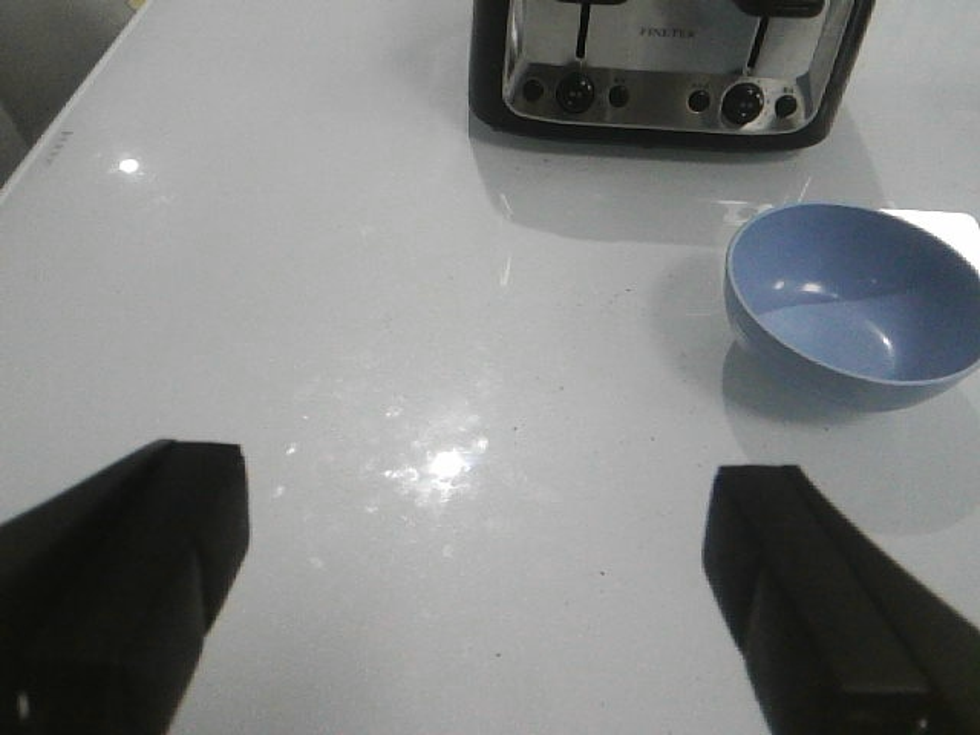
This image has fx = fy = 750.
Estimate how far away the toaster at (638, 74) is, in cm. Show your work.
Physical size ≈ 25.8 cm
Opposite edges: (470, 74), (849, 74)
Size in the image = 849 - 470 = 379 px
Distance = focal length * physical size / size in the image = 750 * 25.8 / 379 = 51.1 cm
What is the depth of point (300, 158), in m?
0.552
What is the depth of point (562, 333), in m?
0.444
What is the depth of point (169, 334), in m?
0.434
